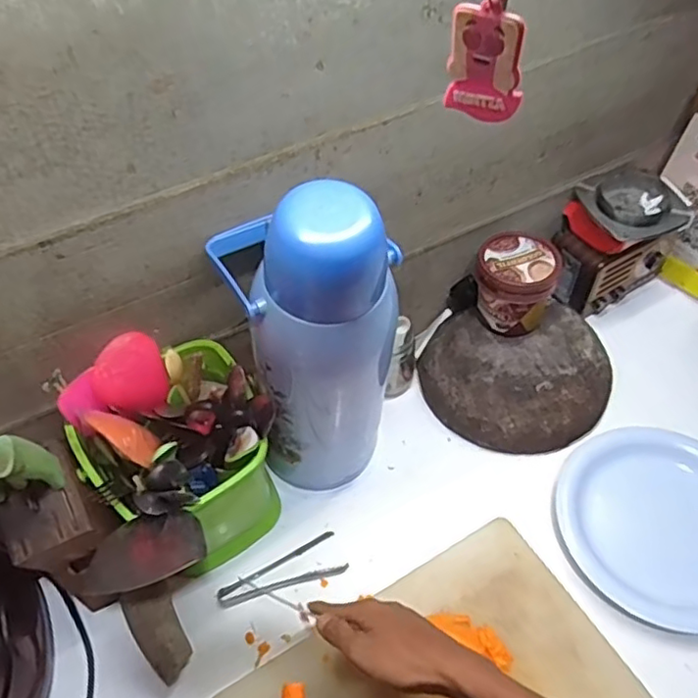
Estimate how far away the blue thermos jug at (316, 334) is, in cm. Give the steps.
Endpoints: (286, 194), (366, 467)
True size ≈ 26.9 cm
Size in pixels = √((366 - 286)² + (467 - 194)²) = 284 px
Focal length ≈ 620 px
Depth = focal length · true size / size in pixels = 620 · 26.9 / 284 = 58.7 cm
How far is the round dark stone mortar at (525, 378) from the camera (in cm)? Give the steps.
Endpoints: (418, 377), (612, 377)
True size ≈ 23.9 cm
Size in pixels = 612 - 418 = 194 px
Depth = focal length · true size / size in pixels = 620 · 23.9 / 194 = 76.4 cm
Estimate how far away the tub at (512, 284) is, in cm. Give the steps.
Endpoints: (517, 232), (517, 337)
True size ≈ 12.6 cm
Size in pixels = 337 - 232 = 105 px
Depth = focal length · true size / size in pixels = 620 · 12.6 / 105 = 74.4 cm
